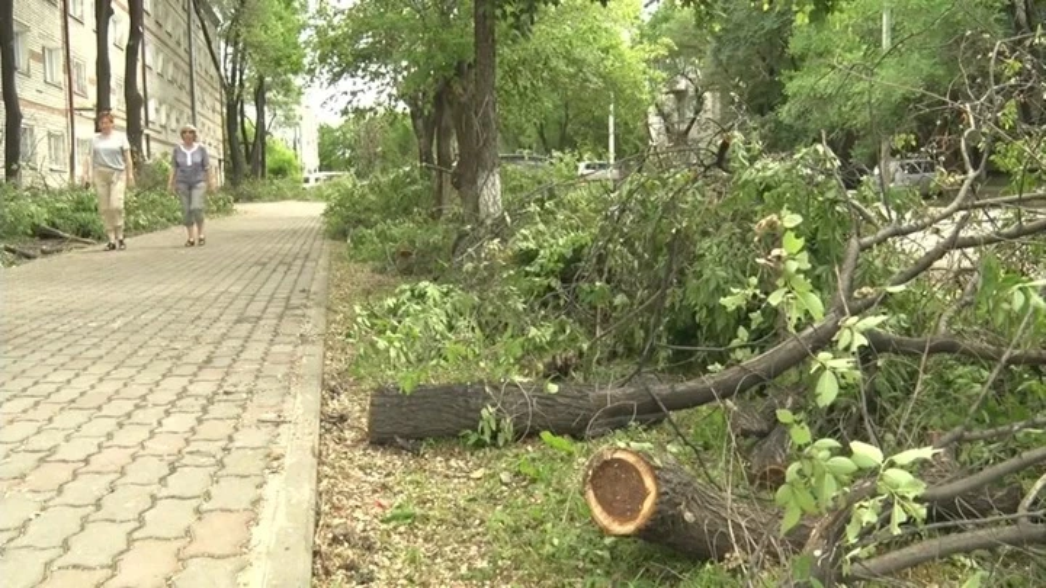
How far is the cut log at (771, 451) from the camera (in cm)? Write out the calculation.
Edges: (778, 424), (778, 485)
Actual size: about 23.9 cm
Apparent size = 485 - 424 = 61 px
Focal length: about 1030 px
Depth = focal length * actual size / apparent size = 1030 * 23.9 / 61 = 403.6 cm
